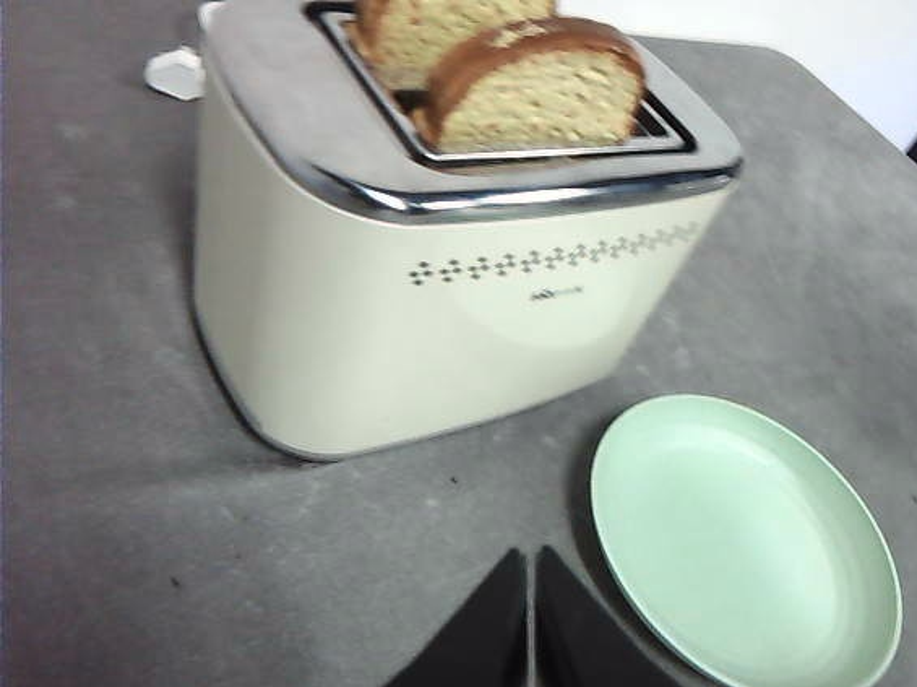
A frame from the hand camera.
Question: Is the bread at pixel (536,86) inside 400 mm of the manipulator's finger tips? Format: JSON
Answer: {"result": true}

